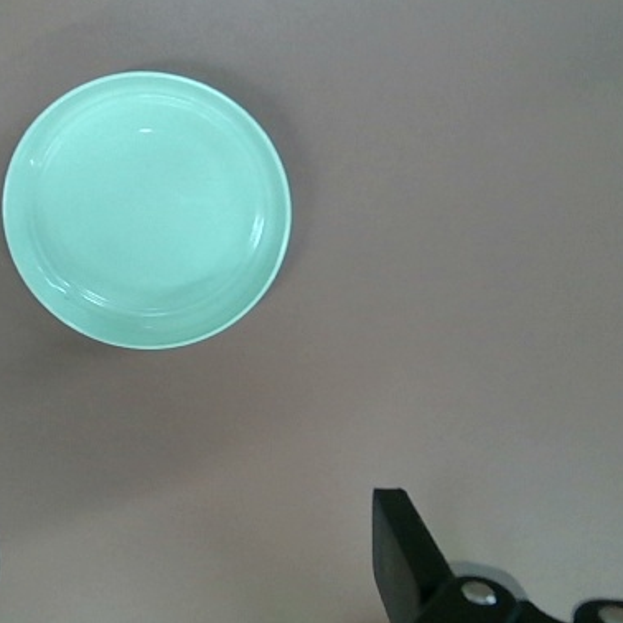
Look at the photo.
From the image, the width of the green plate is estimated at 0.197 m.
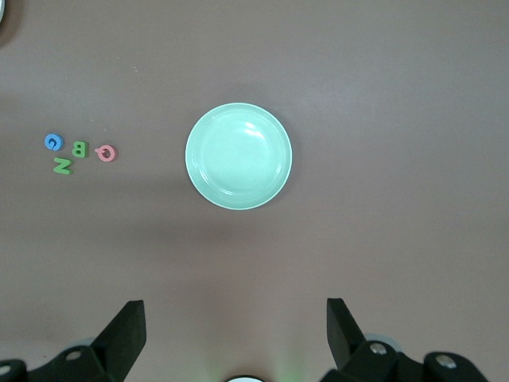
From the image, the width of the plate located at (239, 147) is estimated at 0.197 m.
